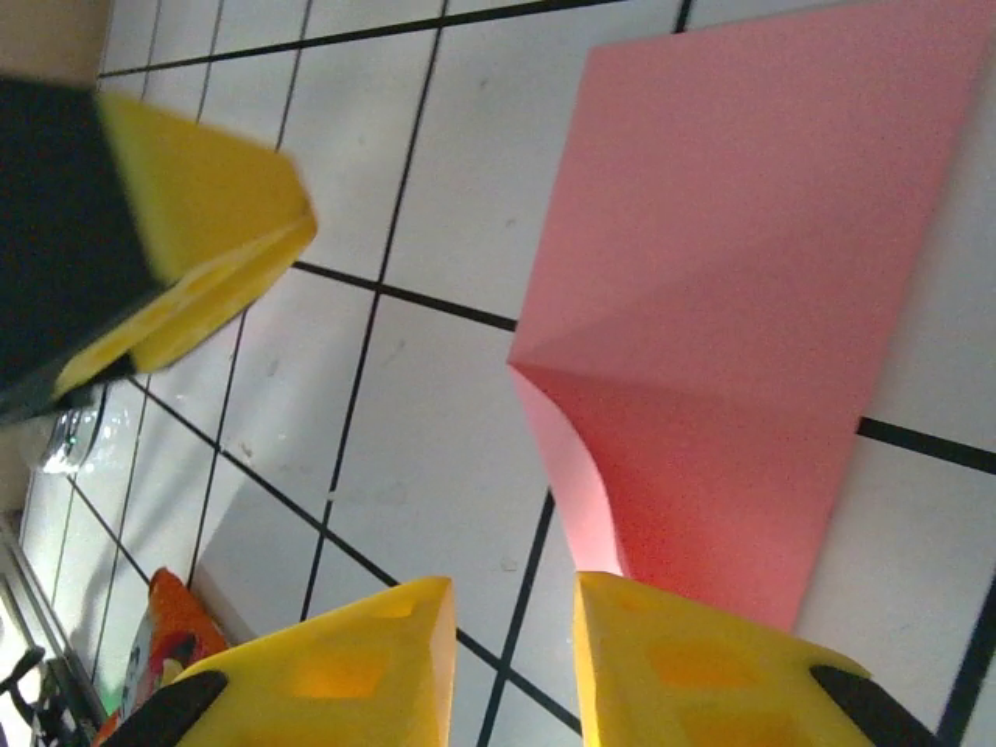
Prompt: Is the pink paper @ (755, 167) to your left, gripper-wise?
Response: nope

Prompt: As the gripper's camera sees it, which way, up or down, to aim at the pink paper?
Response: up

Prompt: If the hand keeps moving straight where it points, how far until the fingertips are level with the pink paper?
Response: about 8.7 cm

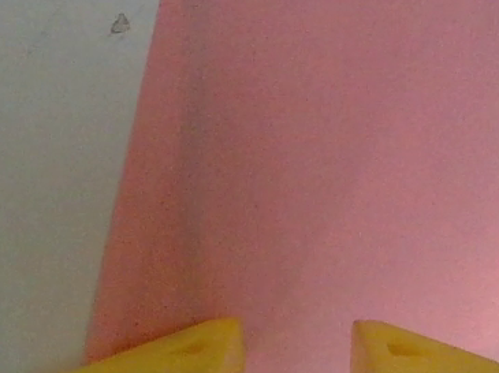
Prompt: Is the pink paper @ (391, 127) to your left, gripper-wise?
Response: nope

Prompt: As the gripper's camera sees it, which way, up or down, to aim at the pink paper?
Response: up

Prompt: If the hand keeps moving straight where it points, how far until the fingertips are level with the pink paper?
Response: about 3.4 cm

